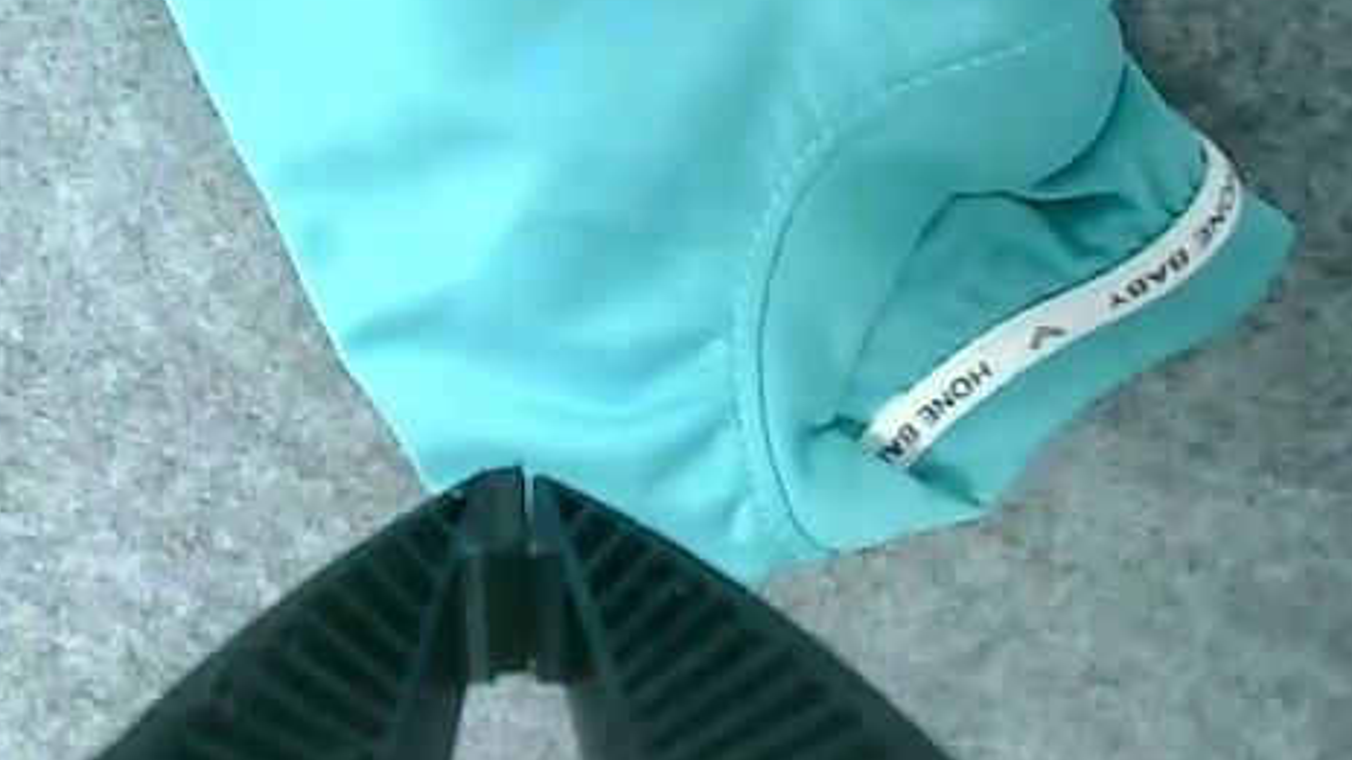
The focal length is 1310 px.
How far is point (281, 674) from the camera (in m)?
0.099
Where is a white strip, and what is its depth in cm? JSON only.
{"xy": [913, 417], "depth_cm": 20.8}
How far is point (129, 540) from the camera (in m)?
0.239
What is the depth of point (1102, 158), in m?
0.189
